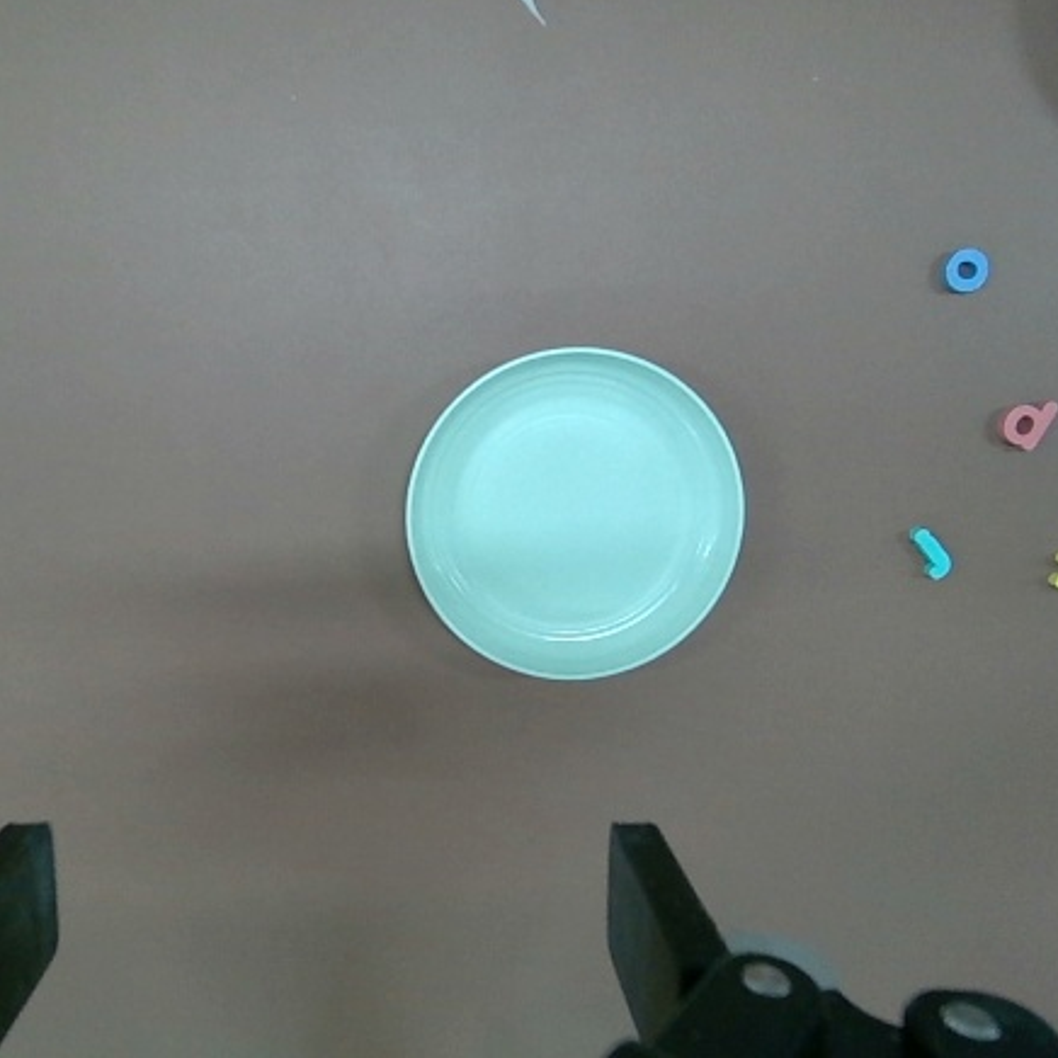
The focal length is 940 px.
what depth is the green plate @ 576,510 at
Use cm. Approximately 57.0 cm.
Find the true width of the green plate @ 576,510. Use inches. Approximately 7.8 in.
